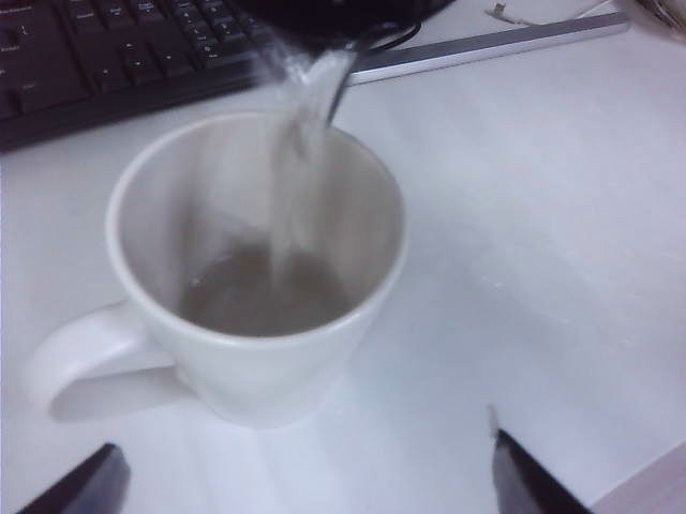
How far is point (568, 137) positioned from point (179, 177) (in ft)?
0.997

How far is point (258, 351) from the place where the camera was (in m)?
0.120

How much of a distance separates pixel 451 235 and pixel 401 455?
13.3 centimetres

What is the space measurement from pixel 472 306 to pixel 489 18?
0.282 m

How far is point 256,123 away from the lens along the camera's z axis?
159 millimetres

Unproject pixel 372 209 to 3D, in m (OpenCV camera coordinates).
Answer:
(0.007, -0.016, 0.160)

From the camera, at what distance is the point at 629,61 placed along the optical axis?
425 millimetres

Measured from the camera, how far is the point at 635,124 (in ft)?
1.248

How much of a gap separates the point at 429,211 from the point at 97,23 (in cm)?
24.3

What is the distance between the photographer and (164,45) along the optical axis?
310 millimetres

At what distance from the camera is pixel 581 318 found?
0.922ft

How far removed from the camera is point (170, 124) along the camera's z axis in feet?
1.017

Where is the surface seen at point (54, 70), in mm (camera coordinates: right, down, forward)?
(-174, -110, 286)

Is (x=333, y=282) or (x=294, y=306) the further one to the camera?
(x=294, y=306)

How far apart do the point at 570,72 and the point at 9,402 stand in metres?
0.439

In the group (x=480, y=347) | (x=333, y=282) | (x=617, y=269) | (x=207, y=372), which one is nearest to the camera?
(x=207, y=372)

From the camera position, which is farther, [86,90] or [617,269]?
[617,269]

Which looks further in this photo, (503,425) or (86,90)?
(86,90)

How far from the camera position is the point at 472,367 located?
0.836ft

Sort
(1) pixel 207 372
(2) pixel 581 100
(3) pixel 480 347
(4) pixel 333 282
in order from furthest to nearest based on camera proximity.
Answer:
(2) pixel 581 100
(3) pixel 480 347
(4) pixel 333 282
(1) pixel 207 372

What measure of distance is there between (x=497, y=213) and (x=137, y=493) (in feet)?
0.812

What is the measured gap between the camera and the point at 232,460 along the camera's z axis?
0.707ft

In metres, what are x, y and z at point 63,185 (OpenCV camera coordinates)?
(-0.162, -0.041, 0.275)
